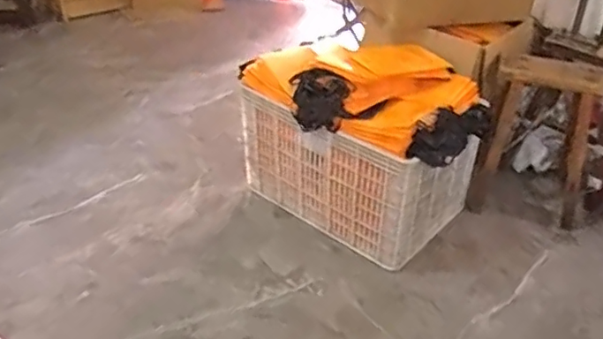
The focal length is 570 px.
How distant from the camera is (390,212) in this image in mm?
1475

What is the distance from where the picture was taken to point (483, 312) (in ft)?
4.696

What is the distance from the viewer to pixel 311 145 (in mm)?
1533

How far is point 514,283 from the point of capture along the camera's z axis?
1508mm

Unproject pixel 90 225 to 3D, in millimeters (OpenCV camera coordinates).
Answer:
(-604, 163, 1698)

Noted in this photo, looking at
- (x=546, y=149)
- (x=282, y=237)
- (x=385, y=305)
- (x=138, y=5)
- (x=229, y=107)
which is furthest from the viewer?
(x=138, y=5)

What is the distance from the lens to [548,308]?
1.433m

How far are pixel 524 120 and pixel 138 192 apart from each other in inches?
50.33

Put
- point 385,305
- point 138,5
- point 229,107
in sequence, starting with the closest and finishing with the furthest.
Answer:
1. point 385,305
2. point 229,107
3. point 138,5

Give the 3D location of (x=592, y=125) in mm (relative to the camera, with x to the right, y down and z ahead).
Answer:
(902, -135, 1675)

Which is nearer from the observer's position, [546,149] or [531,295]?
[531,295]

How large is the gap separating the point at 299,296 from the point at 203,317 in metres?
0.250

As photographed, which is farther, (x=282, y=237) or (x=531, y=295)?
(x=282, y=237)

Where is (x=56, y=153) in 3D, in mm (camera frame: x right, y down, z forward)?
(-781, -52, 1907)

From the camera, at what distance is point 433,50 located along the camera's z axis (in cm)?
162.2

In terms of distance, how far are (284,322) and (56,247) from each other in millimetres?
688

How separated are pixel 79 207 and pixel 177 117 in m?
0.547

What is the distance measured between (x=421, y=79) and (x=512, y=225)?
0.552 meters

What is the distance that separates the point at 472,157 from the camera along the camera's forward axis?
1620 mm

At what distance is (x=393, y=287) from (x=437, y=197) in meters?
0.275

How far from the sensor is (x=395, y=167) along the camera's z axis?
4.609ft

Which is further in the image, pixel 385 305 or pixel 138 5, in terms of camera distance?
pixel 138 5

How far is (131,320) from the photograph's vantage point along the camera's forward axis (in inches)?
56.63
